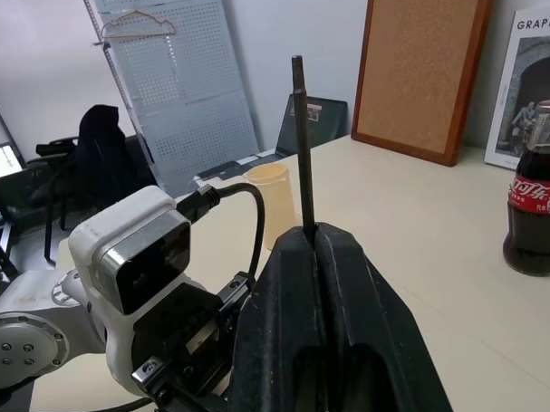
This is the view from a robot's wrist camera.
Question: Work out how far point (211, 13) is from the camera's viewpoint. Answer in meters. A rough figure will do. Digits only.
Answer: 1.33

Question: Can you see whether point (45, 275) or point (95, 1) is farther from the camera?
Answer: point (95, 1)

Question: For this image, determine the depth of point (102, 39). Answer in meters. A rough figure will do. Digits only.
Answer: 1.26

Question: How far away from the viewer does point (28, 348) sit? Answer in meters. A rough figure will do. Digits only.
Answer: 0.22

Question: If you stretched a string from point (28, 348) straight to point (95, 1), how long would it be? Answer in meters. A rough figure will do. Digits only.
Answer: 1.34

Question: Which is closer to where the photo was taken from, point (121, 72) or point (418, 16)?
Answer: point (418, 16)

